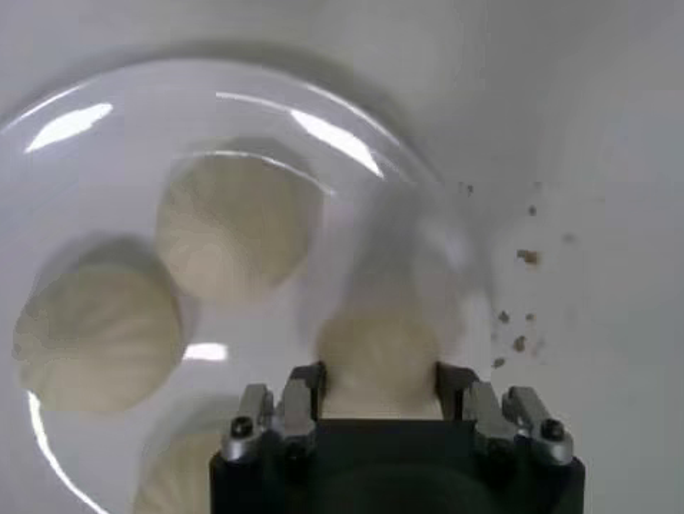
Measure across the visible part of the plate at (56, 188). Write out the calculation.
Physical size: about 19.9 cm
Edge pixels: (71, 88), (217, 427)
Apparent size = sqrt((217 - 71)^2 + (427 - 88)^2) = 369 px
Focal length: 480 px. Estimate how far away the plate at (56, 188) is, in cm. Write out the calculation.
Depth = focal length * physical size / apparent size = 480 * 19.9 / 369 = 25.9 cm
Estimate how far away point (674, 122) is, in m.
0.32
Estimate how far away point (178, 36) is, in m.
0.27
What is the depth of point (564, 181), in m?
0.31
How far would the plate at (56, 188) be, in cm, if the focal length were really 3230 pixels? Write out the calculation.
Depth = focal length * physical size / apparent size = 3230 * 19.9 / 369 = 174.2 cm
